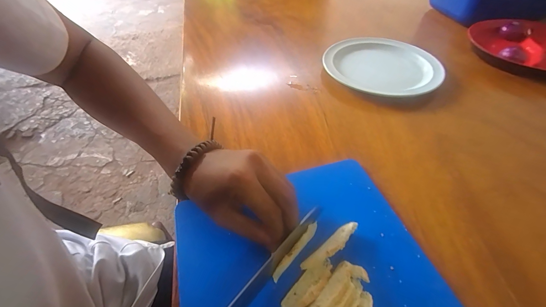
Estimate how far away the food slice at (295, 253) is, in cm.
26.4
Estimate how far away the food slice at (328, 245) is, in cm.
26.5
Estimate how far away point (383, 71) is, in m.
0.51
